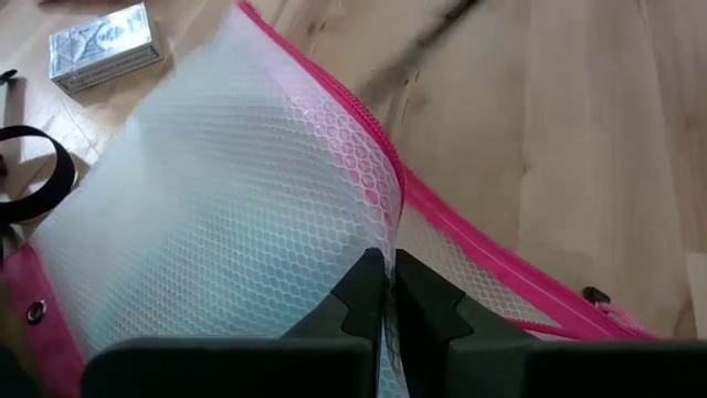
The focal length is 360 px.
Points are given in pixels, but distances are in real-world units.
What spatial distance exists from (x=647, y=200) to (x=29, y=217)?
0.413m

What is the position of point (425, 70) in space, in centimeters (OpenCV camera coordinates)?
(5.6, -10.4, 28.4)

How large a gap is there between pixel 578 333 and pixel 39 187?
376mm

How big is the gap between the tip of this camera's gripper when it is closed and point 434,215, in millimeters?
121

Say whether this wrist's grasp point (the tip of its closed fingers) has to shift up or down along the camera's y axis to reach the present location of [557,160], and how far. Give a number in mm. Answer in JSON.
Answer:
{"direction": "up", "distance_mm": 46}

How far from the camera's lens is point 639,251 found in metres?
0.202

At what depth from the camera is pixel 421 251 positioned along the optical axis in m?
0.213

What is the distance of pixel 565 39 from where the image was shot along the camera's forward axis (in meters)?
0.284

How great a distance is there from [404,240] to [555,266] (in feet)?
0.283

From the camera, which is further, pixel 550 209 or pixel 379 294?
pixel 550 209

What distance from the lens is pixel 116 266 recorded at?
190 mm

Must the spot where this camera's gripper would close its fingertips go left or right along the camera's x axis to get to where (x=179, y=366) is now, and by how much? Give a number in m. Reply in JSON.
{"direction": "left", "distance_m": 0.027}

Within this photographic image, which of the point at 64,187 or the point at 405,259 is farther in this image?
the point at 64,187

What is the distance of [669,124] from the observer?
0.237 m

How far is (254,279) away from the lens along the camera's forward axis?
152mm

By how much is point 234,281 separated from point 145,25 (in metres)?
0.289

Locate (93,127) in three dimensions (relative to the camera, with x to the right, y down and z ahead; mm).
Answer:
(-217, -61, 292)

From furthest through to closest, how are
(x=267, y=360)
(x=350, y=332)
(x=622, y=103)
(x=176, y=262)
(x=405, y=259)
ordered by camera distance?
(x=622, y=103) → (x=176, y=262) → (x=405, y=259) → (x=350, y=332) → (x=267, y=360)

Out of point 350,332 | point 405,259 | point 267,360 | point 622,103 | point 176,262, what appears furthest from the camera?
point 622,103

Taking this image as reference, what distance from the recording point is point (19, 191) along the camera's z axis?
270mm

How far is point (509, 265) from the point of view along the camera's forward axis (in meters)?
0.203

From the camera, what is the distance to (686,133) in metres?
0.233

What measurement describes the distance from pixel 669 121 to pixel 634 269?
0.116 meters

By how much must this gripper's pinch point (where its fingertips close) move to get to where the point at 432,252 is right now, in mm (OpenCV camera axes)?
(35, 11, 103)

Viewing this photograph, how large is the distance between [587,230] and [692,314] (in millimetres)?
62

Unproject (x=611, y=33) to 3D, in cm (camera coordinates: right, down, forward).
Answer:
(20.4, -13.4, 28.2)

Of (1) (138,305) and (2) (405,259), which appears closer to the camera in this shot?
(2) (405,259)
